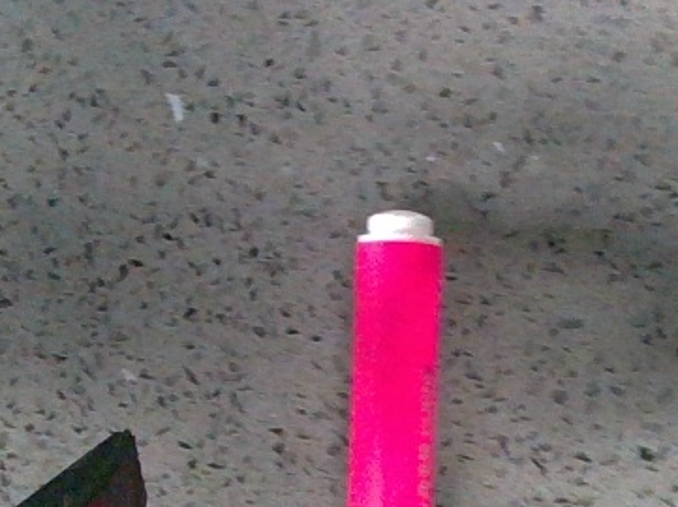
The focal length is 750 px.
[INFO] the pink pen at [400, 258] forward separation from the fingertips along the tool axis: 0.04 meters
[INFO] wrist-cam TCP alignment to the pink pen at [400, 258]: Left by 0.00 meters and up by 0.01 meters
